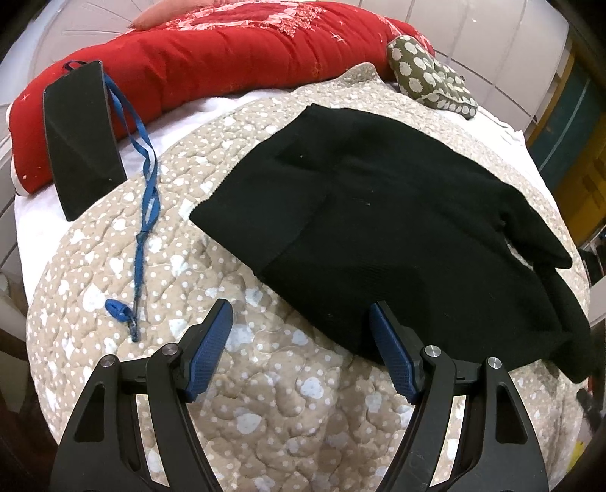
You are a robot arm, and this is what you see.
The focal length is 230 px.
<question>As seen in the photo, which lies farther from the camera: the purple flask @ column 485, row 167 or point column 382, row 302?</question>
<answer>I can't tell, because I don't see any purple flask.</answer>
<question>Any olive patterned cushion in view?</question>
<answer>Yes</answer>
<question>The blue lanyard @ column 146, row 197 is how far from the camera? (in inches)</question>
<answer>5.9 inches</answer>
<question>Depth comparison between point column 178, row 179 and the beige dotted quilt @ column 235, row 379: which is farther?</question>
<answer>Point column 178, row 179</answer>
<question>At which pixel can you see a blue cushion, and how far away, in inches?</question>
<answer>I don't see the blue cushion anywhere in the frame.</answer>
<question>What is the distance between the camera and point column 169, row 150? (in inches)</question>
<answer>7.4 inches</answer>
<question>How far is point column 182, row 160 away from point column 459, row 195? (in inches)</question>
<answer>10.5 inches</answer>
